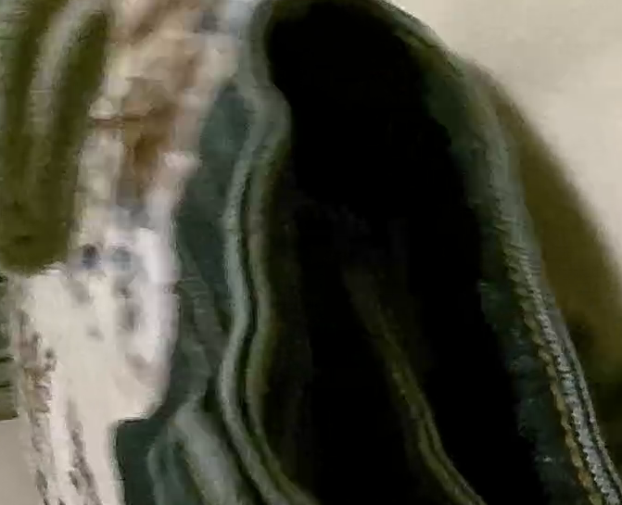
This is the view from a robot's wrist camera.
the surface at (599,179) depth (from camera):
13.7 cm
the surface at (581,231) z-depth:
14.2 cm
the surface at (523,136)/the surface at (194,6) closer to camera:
the surface at (523,136)
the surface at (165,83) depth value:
35.1 cm
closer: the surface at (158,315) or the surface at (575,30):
the surface at (575,30)
